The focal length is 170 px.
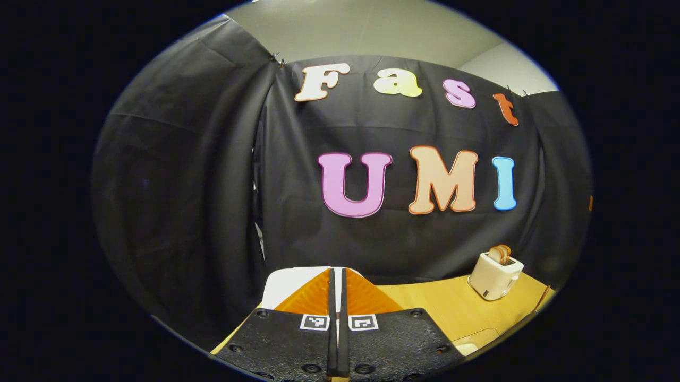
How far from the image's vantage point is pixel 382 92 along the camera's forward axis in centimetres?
65.4

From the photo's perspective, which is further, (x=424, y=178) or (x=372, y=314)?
(x=424, y=178)

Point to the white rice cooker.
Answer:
[287, 284]

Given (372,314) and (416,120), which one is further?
(416,120)

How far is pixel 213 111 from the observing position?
0.397m

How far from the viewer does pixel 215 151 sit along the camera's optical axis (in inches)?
18.22

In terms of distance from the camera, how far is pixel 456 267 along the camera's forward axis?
620 mm

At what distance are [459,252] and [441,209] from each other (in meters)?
0.282

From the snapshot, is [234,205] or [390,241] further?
[390,241]

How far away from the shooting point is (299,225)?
2.325ft

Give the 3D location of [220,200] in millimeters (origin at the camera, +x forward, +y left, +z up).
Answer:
(505, 437, -26)

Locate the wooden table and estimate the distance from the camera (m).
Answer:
(441, 307), 0.380 m

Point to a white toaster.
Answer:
(494, 275)

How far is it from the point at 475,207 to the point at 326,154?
74.6 centimetres

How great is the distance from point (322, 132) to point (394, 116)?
13.17 inches

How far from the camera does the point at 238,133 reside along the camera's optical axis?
0.567 metres

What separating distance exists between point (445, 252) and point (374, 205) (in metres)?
0.437

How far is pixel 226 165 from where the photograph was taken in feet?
1.723

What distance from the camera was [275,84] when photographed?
70.9 cm

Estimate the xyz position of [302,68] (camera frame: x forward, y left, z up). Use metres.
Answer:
(0.719, 0.230, 0.846)
